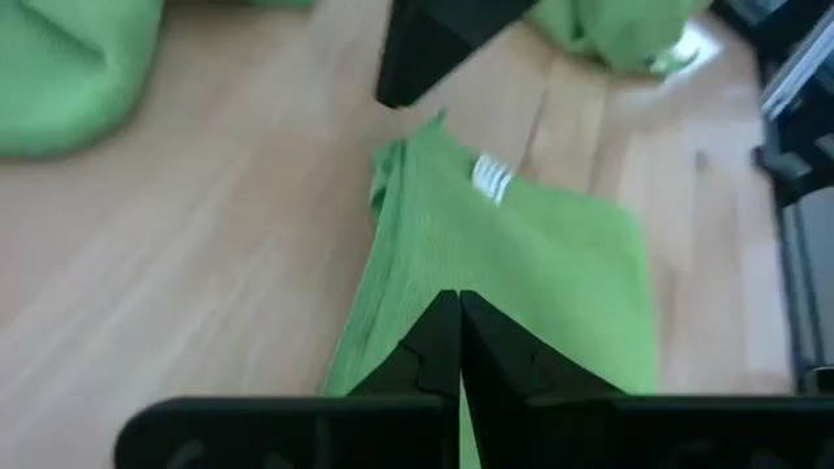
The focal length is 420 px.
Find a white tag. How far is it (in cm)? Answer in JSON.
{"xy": [490, 173], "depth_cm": 22.2}
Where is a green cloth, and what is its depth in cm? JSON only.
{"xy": [545, 252], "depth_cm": 21.6}
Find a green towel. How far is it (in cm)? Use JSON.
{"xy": [76, 43], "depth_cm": 14.8}
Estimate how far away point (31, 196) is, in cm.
13.8
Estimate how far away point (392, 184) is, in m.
0.191
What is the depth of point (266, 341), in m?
0.151
